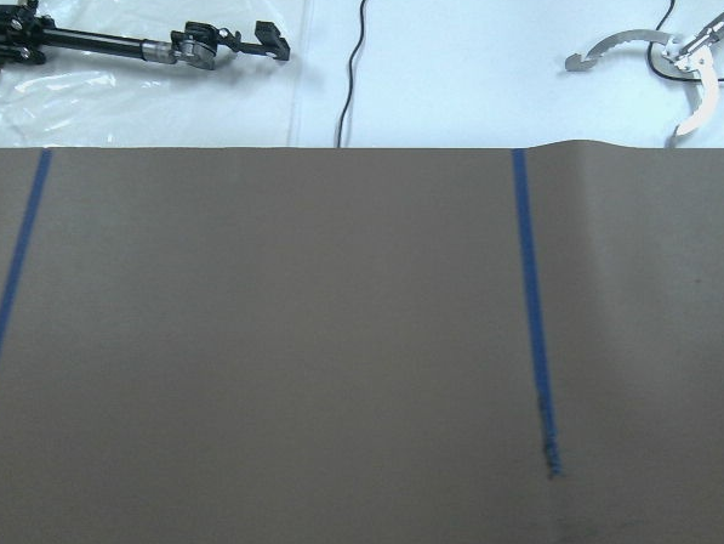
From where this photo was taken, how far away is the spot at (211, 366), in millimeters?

413

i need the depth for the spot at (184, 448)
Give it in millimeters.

392

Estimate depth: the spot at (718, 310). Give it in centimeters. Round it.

40

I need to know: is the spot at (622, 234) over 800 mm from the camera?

nope

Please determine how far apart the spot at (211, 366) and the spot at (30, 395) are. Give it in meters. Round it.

0.13

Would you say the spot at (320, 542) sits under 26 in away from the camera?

yep

